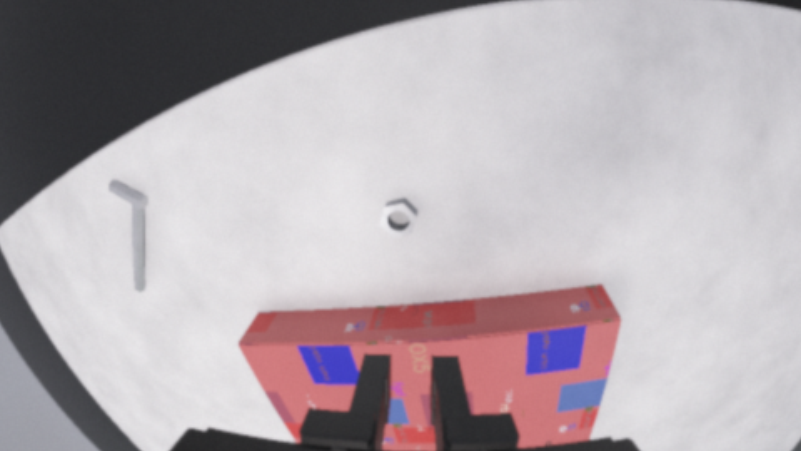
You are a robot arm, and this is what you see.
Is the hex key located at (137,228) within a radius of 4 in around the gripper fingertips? no
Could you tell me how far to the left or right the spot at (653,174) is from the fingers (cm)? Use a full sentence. The lateral offset of the spot at (653,174) from the gripper fingertips is 12.3 cm right.
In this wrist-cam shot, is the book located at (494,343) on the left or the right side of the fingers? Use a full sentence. To line up with the book located at (494,343), the gripper must shift right.
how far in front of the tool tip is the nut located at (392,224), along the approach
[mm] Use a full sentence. In the gripper's forward direction, the gap from the tips to the nut located at (392,224) measures 53 mm.
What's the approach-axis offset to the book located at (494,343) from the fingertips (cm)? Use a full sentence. Moving straight along its axis, the tool tip reaches the level of the book located at (494,343) after 3.6 cm.
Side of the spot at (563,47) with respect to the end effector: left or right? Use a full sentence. Relative to the end effector, the spot at (563,47) falls on the right.
